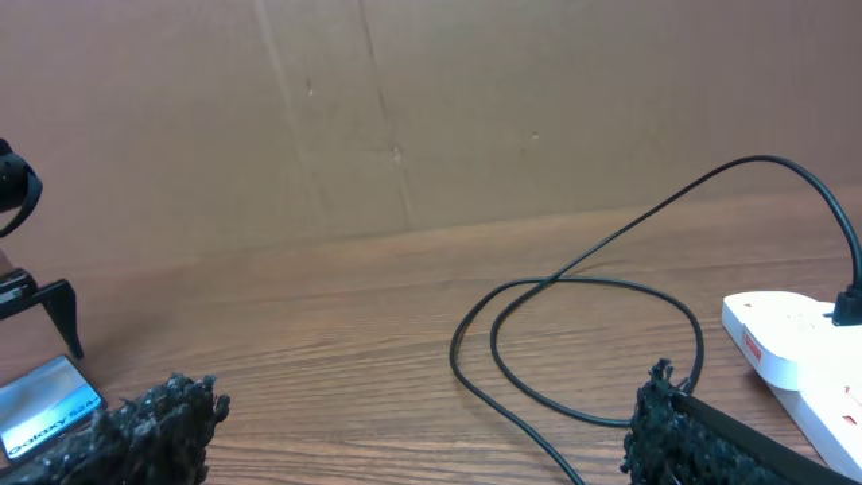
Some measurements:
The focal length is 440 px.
Seen from the wrist camera, the strip @ column 795, row 342 is offset from the fingertips by 22.0 cm to the right.
By my estimate, the strip @ column 795, row 342 is 26.0 cm from the camera.
